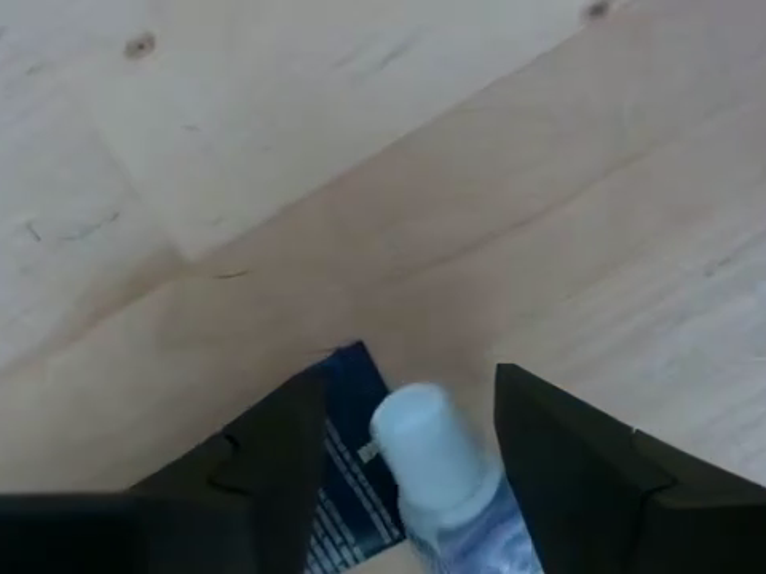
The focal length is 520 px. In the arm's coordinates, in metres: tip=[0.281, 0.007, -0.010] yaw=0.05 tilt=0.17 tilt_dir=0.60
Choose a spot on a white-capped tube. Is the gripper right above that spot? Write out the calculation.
White-capped tube: at (425, 463)
Where the gripper would land: (404, 382)
Offset right in the picture ~ 0.000 m
Offset up in the picture ~ -0.011 m
Picture right, in the arm's axes = (cos(yaw), sin(yaw)) = (cos(0.05), sin(0.05)) = (0.999, 0.050)
Picture up, in the arm's axes = (-sin(yaw), cos(yaw)) = (-0.050, 0.999)
Move = offset right * picture right + offset up * picture up = 0.000 * (0.999, 0.050) + (-0.011) * (-0.050, 0.999) = (0.001, -0.011) m
Goal = tip + move = (0.281, 0.007) + (0.001, -0.011) = (0.282, -0.004) m
Distance to move = sqrt(0.001**2 + (-0.011)**2) = 0.011 m
Lined up (within 0.02 m)? 0.011 < 0.02, so yes
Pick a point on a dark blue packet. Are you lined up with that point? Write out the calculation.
Dark blue packet: at (345, 455)
Where the gripper would land: (404, 382)
Offset right in the picture ~ -0.014 m
Offset up in the picture ~ -0.012 m
Picture right, in the arm's axes = (cos(yaw), sin(yaw)) = (cos(0.05), sin(0.05)) = (0.999, 0.050)
Picture up, in the arm's axes = (-sin(yaw), cos(yaw)) = (-0.050, 0.999)
Move = offset right * picture right + offset up * picture up = -0.014 * (0.999, 0.050) + (-0.012) * (-0.050, 0.999) = (-0.013, -0.013) m
Goal = tip + move = (0.281, 0.007) + (-0.013, -0.013) = (0.268, -0.006) m
Distance to move = sqrt((-0.013)**2 + (-0.013)**2) = 0.018 m
Lined up (within 0.02 m)? 0.018 < 0.02, so yes
